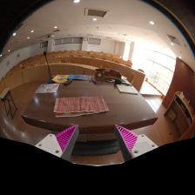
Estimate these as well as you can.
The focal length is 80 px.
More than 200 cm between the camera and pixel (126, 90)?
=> no
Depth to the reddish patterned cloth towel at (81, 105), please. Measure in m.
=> 0.553 m
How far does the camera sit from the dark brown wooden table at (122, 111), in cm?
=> 57.0 cm
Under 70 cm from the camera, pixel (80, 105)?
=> yes
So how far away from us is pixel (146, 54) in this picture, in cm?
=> 382.8 cm
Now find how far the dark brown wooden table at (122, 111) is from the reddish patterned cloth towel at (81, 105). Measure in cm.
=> 31.8 cm
